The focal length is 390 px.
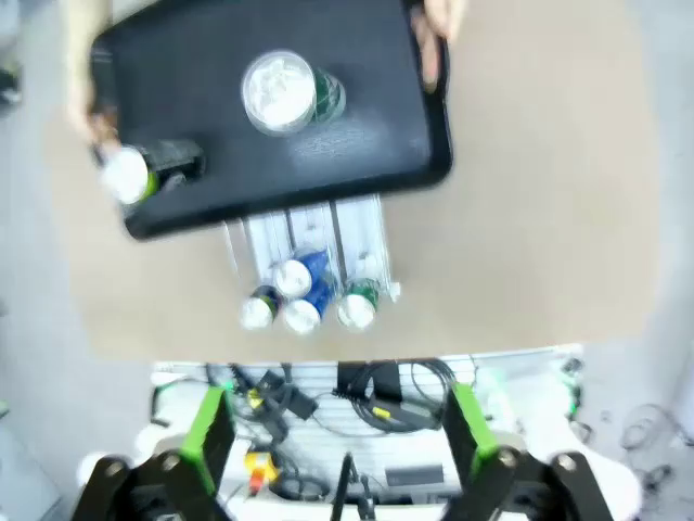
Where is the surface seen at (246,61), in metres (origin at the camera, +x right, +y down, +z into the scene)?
(-0.122, -0.250, 0.419)

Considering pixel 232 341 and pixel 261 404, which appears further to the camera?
pixel 261 404

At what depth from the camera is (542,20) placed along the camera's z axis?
45.8 cm

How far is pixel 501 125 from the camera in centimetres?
52.4

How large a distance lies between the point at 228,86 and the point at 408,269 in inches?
14.85

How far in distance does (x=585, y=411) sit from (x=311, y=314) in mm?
1784

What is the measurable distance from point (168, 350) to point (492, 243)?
65.7cm

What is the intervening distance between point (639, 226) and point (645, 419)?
5.831 feet

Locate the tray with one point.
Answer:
(272, 175)

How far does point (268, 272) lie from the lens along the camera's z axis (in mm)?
649

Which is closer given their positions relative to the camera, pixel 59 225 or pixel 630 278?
pixel 630 278

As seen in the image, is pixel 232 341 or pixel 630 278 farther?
pixel 232 341

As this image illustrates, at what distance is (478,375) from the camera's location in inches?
31.83

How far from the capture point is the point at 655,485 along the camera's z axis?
1711 millimetres

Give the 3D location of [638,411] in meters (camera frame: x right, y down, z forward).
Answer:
(1.527, 0.749, 1.578)

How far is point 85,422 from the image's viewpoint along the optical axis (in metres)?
2.262

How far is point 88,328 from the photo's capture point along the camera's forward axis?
79.0 centimetres

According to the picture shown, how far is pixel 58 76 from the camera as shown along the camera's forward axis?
1.475 m
